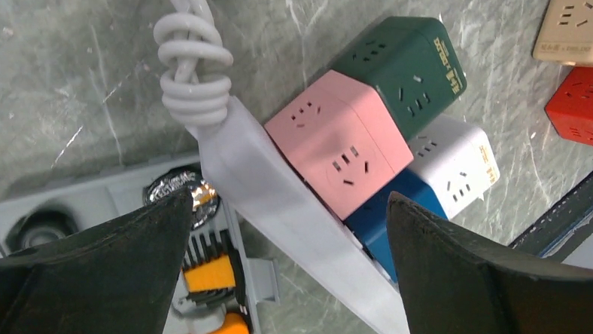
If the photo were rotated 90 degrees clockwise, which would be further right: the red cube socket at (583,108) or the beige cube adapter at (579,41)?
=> The beige cube adapter
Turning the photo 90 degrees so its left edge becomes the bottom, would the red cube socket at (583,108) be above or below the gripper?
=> Above
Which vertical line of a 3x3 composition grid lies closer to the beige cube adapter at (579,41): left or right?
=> Right
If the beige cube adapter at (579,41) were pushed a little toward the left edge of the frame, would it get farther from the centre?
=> No
